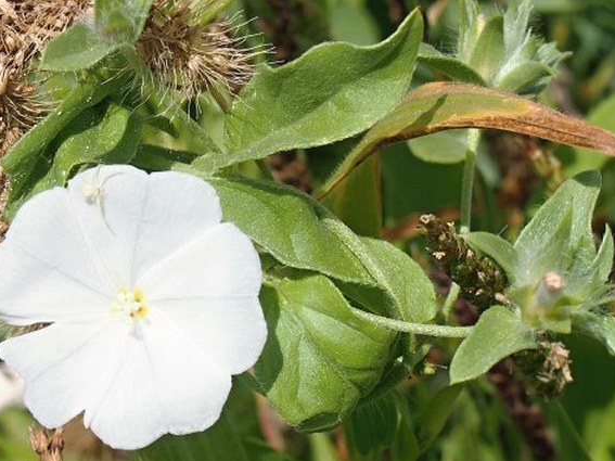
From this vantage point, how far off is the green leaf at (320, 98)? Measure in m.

About 0.171 m

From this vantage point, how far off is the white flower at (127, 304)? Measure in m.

About 0.162 m

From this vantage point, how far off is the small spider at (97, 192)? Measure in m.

About 0.160 m

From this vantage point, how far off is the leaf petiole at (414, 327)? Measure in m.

About 0.163 m

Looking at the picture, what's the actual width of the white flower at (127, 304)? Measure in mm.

About 24 mm

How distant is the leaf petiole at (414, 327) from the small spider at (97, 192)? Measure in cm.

About 3.1 cm

